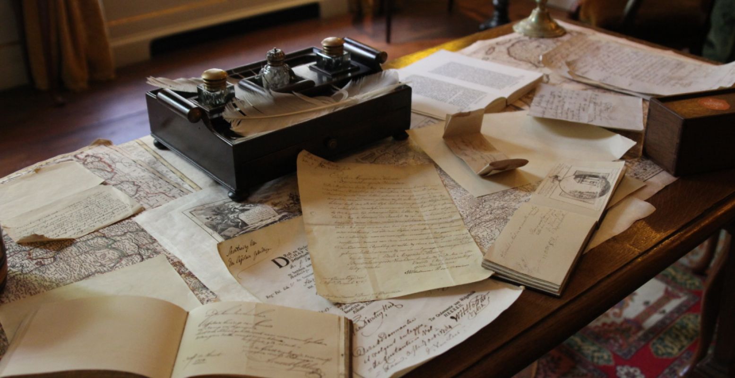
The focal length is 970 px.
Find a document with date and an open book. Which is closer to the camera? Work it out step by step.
Document with date: at (383, 230), depth ≈ 124.1 cm
Open book: at (463, 84), depth ≈ 163.4 cm
Comparison: 124.1 < 163.4
Closer to the camera: document with date
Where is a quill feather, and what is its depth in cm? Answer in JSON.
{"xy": [301, 105], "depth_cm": 135.4}
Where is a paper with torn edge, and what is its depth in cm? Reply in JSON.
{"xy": [523, 146], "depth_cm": 144.0}
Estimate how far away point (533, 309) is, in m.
1.13
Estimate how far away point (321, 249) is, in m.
1.20
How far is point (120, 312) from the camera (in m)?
1.07
